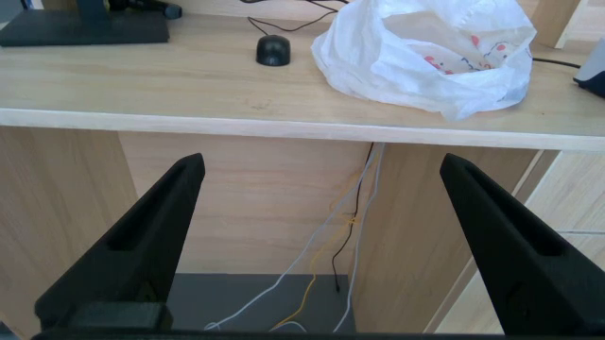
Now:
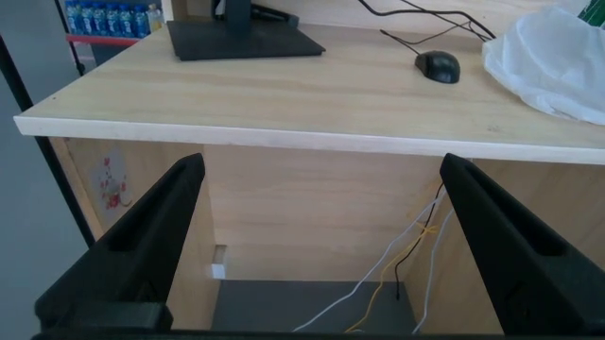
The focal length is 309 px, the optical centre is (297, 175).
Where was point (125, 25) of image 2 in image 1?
hidden
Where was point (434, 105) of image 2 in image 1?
[227, 85]
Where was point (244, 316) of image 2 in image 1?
[178, 304]
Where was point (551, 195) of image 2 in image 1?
[429, 184]
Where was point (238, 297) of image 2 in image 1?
[175, 285]
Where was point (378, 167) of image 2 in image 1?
[294, 158]
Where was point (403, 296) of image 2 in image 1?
[344, 288]
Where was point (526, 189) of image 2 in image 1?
[414, 178]
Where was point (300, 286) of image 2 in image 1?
[238, 276]
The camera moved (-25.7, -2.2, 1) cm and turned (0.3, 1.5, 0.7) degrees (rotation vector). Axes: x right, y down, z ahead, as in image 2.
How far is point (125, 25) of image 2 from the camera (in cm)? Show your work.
In image 1: hidden, so can't triangulate
Depth by eye ~ 119.2 cm
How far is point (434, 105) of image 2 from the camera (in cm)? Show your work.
In image 1: (227, 85)
Lens distortion: small
Without the rotation = (227, 85) rotated by (-0.3, -1.5, -0.7) degrees = (217, 87)
Shift in x = 217 - 434 = -217 px
Pixels from centre = 217 - 297 = -80 px
Depth = (focal length * move right - pixels from centre * move ahead) / shift = (309 * (-25.7) - (-80) * 1) / (-217) = (-7941.3 - (-80)) / (-217) = -7861.3 / (-217) = 36.2 cm
